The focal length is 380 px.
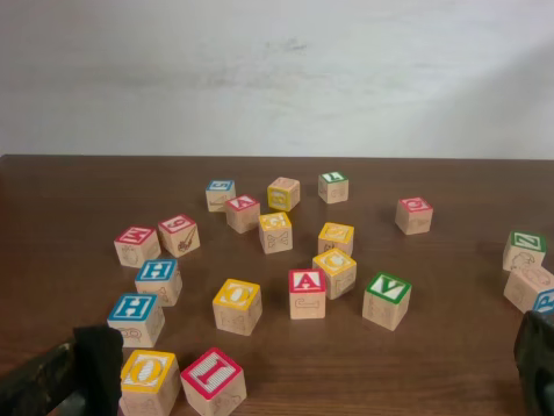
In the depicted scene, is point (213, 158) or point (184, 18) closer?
point (184, 18)

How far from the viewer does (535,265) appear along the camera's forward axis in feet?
1.04

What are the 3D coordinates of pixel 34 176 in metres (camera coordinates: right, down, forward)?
(-0.369, -0.049, 0.602)

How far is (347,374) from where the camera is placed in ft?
0.90

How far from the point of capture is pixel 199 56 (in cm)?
55.8

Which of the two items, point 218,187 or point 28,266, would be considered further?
point 218,187

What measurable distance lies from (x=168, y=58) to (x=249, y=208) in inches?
11.21

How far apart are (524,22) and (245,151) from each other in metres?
0.44

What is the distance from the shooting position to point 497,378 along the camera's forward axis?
0.26 metres

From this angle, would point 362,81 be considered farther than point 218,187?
Yes

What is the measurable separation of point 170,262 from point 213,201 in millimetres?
141

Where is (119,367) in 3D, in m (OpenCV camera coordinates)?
(-0.037, 0.038, 0.091)

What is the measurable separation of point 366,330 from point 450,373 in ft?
0.23

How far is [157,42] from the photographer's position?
554 mm

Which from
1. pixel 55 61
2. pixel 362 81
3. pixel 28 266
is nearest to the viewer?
pixel 28 266

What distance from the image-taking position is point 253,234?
438mm

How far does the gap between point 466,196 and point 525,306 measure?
0.692 ft

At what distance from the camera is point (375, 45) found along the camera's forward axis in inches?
20.56

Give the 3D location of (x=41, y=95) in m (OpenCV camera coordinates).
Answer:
(-0.369, -0.176, 0.619)

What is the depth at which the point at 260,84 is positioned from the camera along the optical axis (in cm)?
56.8

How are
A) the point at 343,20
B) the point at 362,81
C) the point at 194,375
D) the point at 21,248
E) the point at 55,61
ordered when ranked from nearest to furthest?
the point at 194,375
the point at 21,248
the point at 343,20
the point at 362,81
the point at 55,61

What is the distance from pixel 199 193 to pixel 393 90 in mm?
321

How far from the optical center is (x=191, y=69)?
56.8cm
